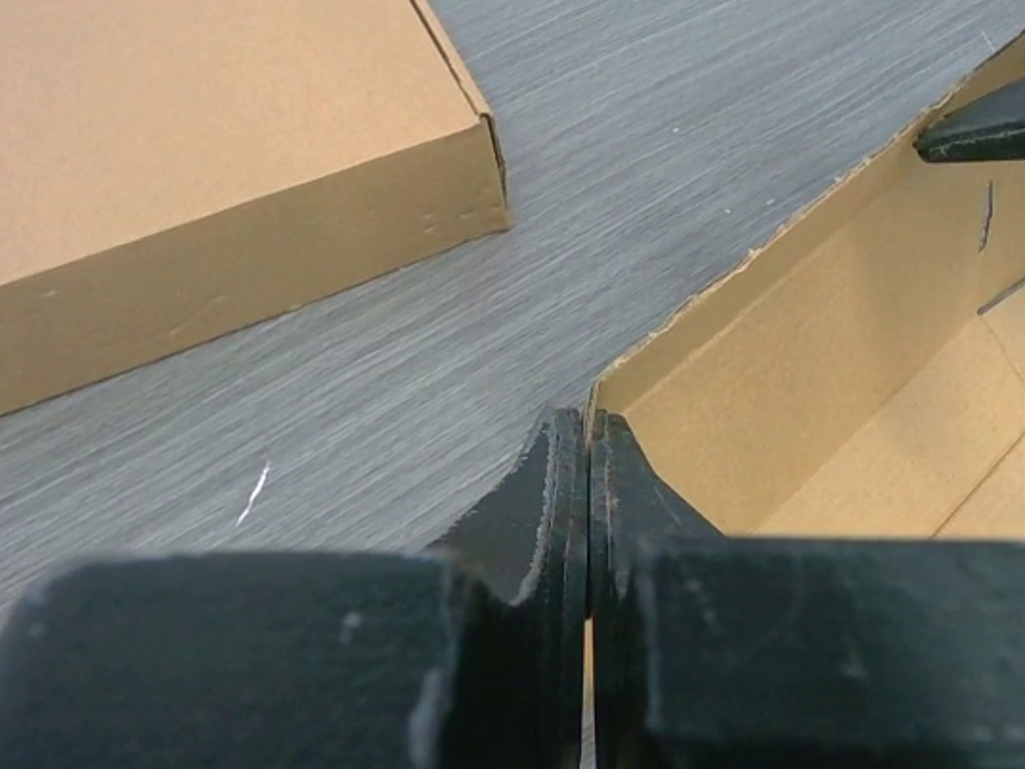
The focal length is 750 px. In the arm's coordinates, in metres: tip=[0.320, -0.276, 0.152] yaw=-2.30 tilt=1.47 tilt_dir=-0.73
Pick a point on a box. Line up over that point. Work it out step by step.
Box: pixel (243, 121)
Going straight down, the gripper lands at: (597, 609)
Offset right in the picture ≈ -0.138 m
Offset up in the picture ≈ 0.171 m
Picture right, in the arm's axes = (cos(yaw), sin(yaw)) = (cos(-2.30), sin(-2.30)) = (-0.666, -0.746)
Picture up, in the arm's axes = (-sin(yaw), cos(yaw)) = (0.746, -0.666)
Move = offset right × picture right + offset up × picture up = -0.138 × (-0.666, -0.746) + 0.171 × (0.746, -0.666) = (0.219, -0.011) m
Goal = tip + move = (0.320, -0.276) + (0.219, -0.011) = (0.539, -0.287) m
Length of the move = √(0.219² + (-0.011)²) = 0.219 m
Lined up already (within 0.02 m)? 0.219 ≥ 0.02, so no
